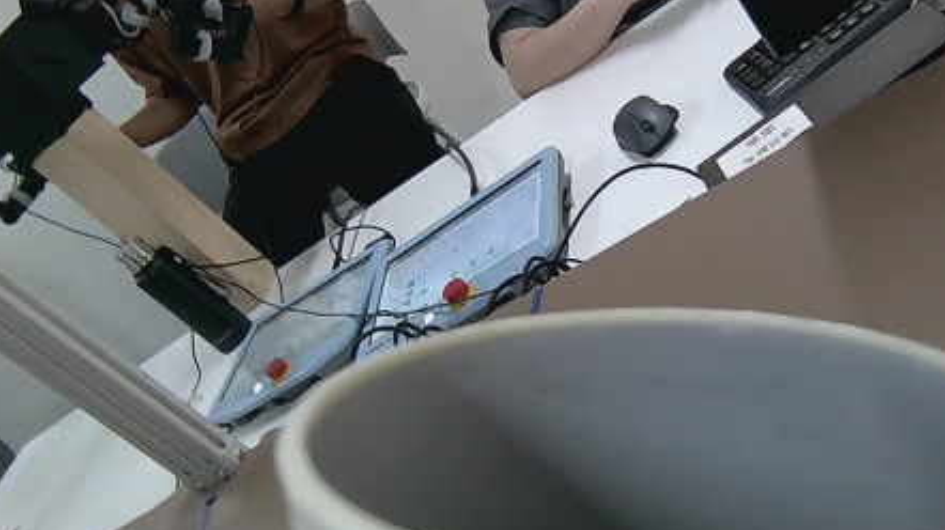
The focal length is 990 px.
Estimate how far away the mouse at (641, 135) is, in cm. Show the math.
Actual span ≈ 6.3 cm
Edges: (633, 155), (655, 102)
Apparent span = √((655 - 633)² + (155 - 102)²) = 57 px
Distance from the camera = focal length · actual span / apparent span = 990 · 6.3 / 57 = 109.4 cm
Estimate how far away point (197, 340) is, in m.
1.775
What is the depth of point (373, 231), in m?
1.527
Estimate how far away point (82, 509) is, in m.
1.566
